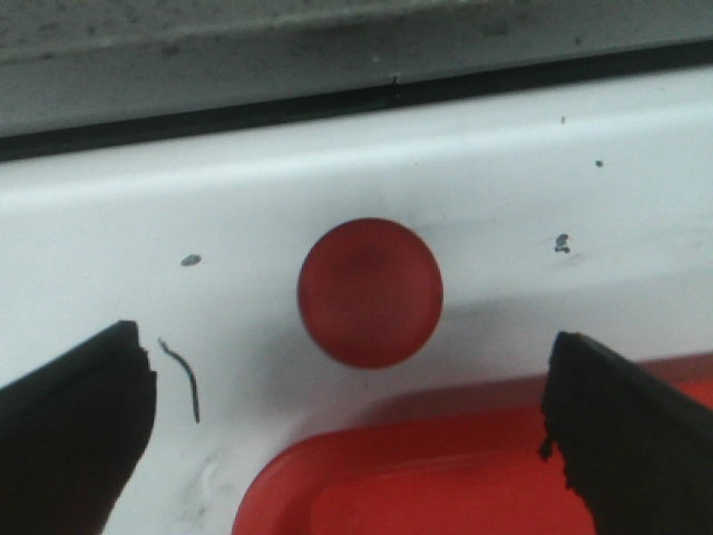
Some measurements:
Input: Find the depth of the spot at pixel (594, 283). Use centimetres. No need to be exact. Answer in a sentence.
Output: It's about 21 cm away.
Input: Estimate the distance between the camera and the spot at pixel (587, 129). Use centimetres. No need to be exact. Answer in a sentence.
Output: The depth is 23 cm.
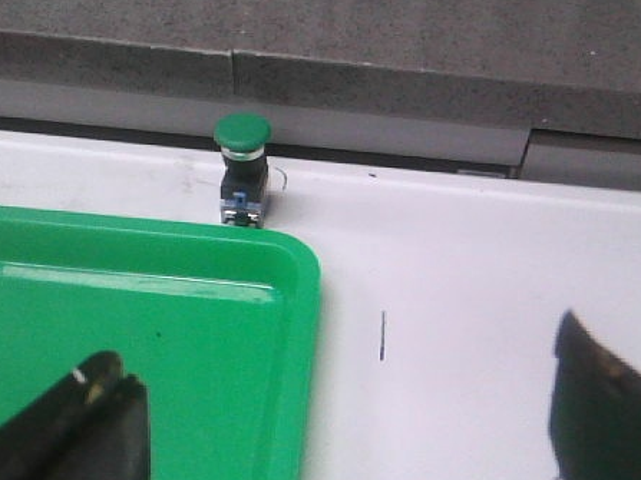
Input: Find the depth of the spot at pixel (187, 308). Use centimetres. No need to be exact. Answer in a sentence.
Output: It's about 45 cm away.
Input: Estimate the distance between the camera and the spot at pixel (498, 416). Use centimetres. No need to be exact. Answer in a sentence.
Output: The depth is 41 cm.
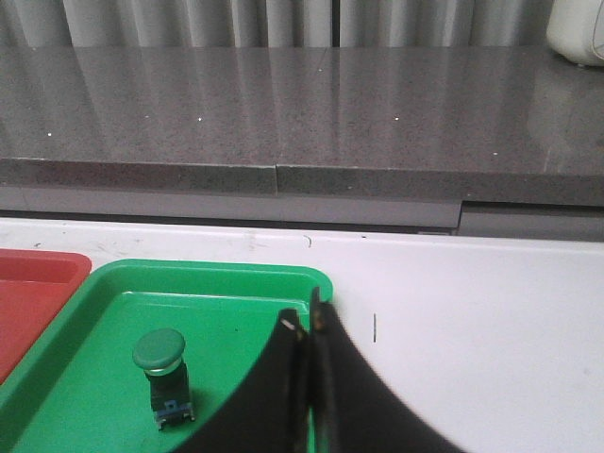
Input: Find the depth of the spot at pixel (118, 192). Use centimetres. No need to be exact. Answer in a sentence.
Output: It's about 62 cm away.
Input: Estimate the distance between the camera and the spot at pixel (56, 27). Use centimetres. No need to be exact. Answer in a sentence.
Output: The depth is 118 cm.
